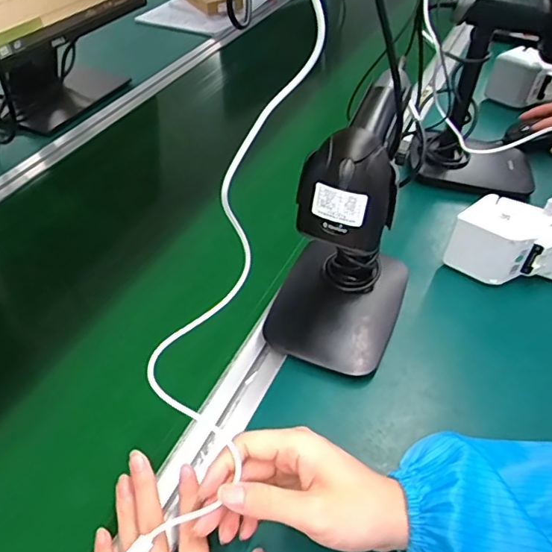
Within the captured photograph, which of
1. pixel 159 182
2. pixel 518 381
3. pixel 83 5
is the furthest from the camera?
pixel 159 182

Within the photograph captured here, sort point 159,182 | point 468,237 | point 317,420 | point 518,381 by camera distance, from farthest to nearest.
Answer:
point 159,182, point 468,237, point 518,381, point 317,420

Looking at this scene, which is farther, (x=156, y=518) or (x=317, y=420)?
(x=317, y=420)

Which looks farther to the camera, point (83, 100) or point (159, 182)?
point (159, 182)

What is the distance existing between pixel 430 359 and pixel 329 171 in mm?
247

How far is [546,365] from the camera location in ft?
1.73

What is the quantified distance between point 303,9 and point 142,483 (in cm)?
157.0

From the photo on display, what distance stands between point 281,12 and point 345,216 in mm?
1462

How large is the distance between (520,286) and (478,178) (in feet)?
0.66

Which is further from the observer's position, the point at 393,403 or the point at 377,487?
the point at 393,403

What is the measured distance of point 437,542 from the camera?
33.5cm

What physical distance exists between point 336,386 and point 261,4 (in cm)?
122.8

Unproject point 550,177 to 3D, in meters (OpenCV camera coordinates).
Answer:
(0.398, -0.143, 0.763)

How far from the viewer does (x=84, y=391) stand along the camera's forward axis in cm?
51.9

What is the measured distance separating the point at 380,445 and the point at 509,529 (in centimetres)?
13.2

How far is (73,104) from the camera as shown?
2.927 feet

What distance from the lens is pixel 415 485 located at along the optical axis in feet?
1.19

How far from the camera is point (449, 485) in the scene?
347mm

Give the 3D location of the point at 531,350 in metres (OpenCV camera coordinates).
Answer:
(0.261, 0.076, 0.540)

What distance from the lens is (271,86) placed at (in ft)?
5.94

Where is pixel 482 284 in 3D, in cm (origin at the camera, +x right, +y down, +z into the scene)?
(23.5, 1.0, 60.0)

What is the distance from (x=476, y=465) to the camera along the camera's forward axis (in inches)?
14.15

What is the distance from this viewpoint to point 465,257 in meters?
0.59
